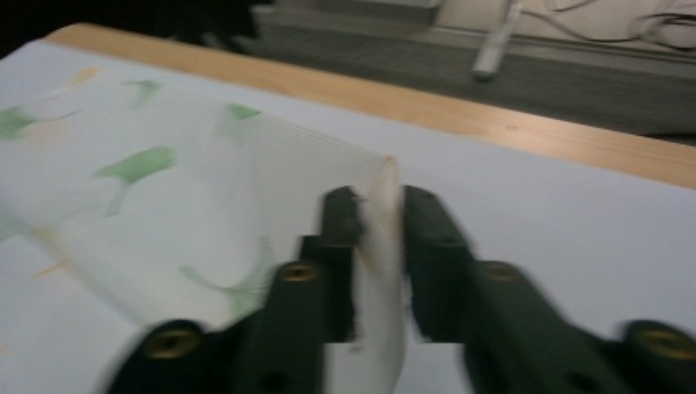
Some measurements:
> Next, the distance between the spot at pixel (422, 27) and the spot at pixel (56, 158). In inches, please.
roughly 57.7 in
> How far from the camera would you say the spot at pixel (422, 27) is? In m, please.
roughly 1.461 m
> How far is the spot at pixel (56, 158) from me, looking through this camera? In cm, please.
roughly 27.2 cm
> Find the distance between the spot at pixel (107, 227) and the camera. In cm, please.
roughly 23.1 cm
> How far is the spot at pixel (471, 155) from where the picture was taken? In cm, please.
roughly 23.9 cm
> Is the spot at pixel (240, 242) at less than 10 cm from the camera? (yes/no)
no
